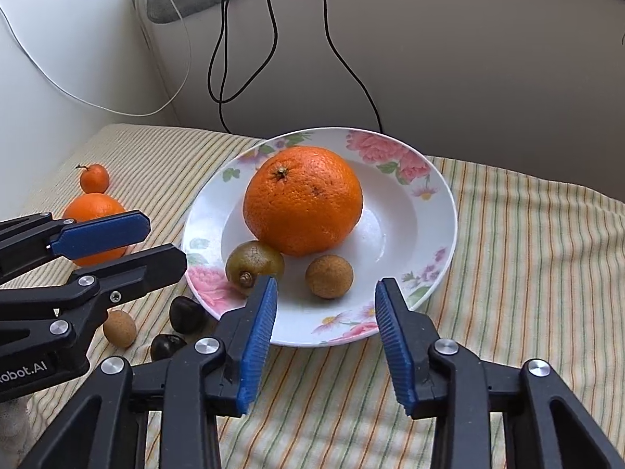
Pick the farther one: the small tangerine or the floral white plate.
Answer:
small tangerine
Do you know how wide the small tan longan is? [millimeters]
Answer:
28
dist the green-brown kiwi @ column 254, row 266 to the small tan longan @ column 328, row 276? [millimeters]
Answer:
41
